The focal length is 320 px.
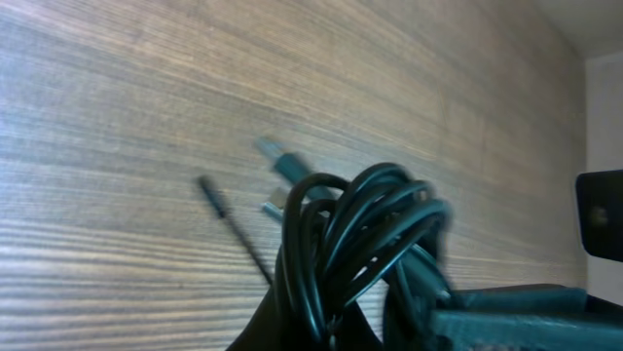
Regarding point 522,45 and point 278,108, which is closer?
point 278,108

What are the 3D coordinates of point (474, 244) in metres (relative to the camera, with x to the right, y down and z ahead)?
(0.240, 0.100, 0.464)

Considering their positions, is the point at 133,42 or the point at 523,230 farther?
the point at 523,230

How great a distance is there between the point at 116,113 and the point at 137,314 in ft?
0.46

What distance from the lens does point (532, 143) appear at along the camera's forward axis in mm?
593

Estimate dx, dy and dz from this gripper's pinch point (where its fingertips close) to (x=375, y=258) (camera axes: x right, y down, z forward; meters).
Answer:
(0.020, -0.009, 0.001)

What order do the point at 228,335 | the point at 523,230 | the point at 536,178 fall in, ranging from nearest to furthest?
the point at 228,335 < the point at 523,230 < the point at 536,178

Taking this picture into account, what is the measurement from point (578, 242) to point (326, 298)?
2.866 ft

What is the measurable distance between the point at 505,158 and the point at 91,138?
575 millimetres

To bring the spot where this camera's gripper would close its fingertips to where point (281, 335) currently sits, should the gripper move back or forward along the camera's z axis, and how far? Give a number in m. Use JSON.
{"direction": "back", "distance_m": 0.032}

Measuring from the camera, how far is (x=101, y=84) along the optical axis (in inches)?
8.46

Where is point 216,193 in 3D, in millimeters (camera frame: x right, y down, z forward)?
(-77, 14, 256)

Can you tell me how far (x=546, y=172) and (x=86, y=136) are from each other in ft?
2.44

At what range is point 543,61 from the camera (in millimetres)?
640

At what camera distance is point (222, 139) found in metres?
0.26

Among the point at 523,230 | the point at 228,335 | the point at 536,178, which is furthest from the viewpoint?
the point at 536,178

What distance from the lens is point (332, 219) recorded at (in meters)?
0.10

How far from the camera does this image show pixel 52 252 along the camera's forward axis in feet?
0.64

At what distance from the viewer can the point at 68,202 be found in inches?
7.94

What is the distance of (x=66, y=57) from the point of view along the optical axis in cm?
20.5

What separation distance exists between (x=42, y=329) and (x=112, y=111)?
0.14 metres

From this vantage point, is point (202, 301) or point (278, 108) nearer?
point (202, 301)

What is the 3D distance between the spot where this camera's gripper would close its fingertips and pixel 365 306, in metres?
0.27

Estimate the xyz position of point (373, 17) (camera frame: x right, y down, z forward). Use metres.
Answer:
(0.072, -0.186, 0.368)

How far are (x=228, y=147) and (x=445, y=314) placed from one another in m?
0.20

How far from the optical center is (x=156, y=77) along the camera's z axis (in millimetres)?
234

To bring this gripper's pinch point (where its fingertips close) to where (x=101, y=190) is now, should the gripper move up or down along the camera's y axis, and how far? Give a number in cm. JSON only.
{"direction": "up", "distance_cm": 2.4}
